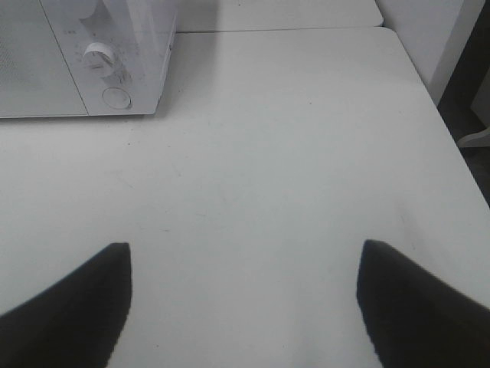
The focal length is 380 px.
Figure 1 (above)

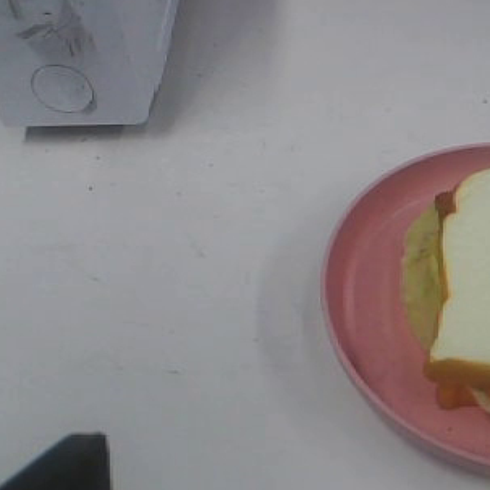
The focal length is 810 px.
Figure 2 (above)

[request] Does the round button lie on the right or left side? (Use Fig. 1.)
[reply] Left.
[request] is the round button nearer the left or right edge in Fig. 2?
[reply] Left.
